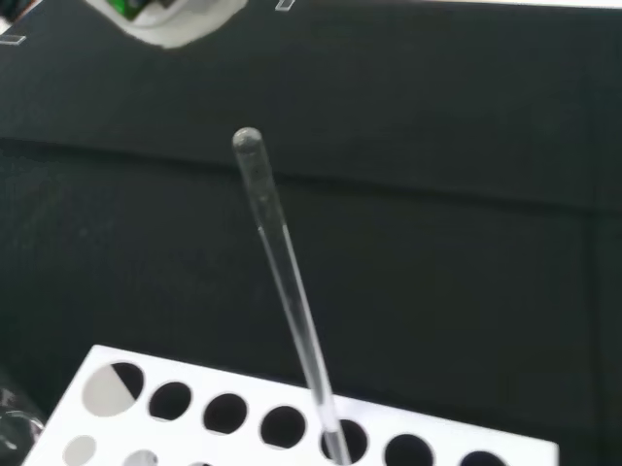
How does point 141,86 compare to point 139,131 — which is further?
point 141,86

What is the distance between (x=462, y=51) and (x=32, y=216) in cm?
45.1

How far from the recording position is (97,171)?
21.72 inches

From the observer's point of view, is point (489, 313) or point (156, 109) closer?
point (489, 313)

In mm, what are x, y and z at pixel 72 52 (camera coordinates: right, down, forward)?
(-285, -215, 710)

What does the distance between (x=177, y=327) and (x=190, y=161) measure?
0.18 m

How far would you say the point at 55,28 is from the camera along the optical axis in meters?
0.76

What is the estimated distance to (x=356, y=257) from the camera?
0.45 metres

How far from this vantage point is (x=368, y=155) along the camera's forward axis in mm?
529

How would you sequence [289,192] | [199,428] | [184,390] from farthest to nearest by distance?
1. [289,192]
2. [184,390]
3. [199,428]

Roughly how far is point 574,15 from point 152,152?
1.569 ft

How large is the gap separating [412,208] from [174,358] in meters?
0.22

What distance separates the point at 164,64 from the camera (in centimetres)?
67.2

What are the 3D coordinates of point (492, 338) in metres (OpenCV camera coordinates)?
(0.117, 0.069, 0.390)

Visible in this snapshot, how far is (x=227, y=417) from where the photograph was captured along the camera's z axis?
0.34 metres

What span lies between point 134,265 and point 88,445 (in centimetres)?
20.2

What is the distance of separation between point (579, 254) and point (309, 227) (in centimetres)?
20.0

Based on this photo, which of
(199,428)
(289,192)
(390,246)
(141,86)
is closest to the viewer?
(199,428)

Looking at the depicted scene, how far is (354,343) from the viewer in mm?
398

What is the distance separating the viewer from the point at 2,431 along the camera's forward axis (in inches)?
13.03

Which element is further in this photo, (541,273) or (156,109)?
(156,109)

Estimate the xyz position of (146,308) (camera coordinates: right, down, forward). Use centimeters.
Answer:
(-12.2, 5.5, 43.6)

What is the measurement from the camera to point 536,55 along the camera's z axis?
23.99 inches
